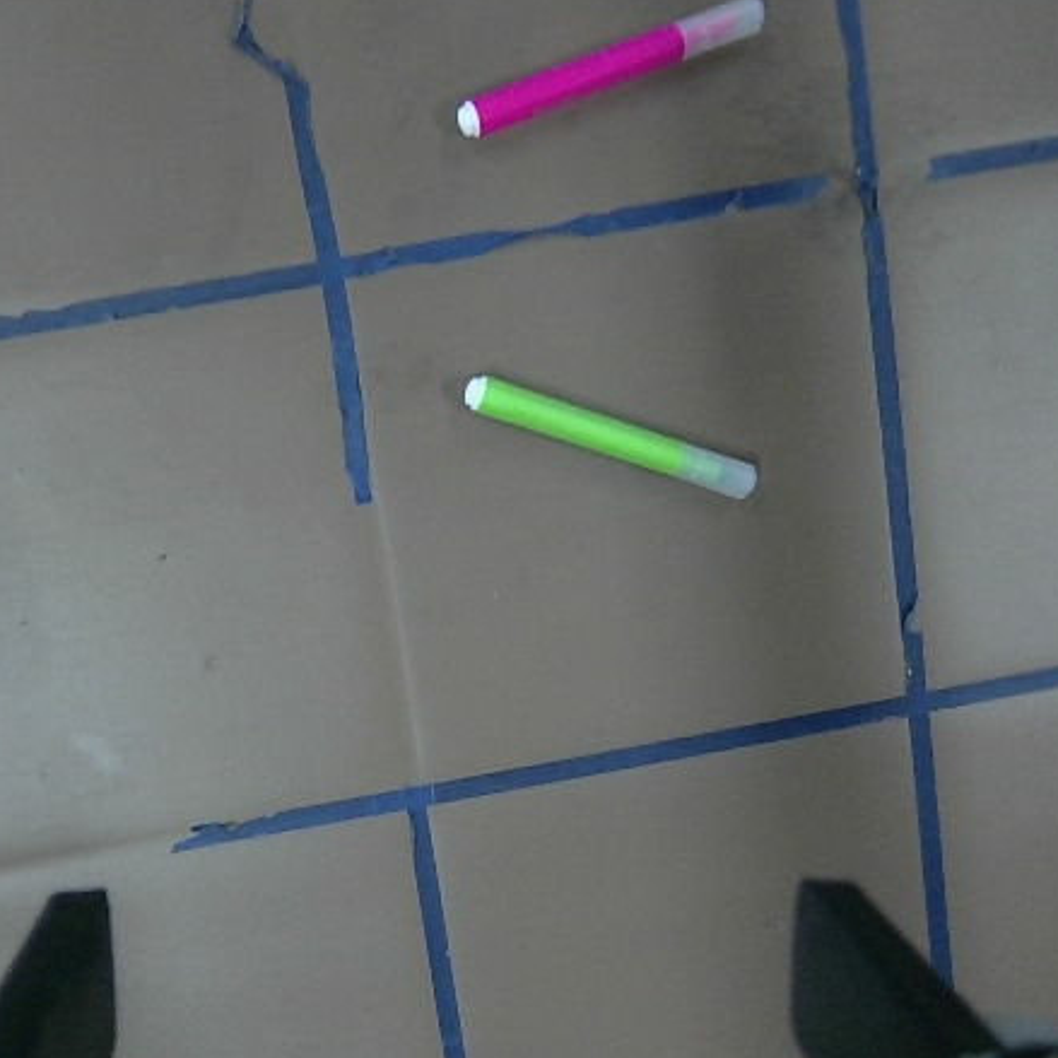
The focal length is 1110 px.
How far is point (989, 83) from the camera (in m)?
0.495
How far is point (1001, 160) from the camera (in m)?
0.498
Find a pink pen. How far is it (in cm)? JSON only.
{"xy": [731, 22], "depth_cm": 47.5}
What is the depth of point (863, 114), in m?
0.492
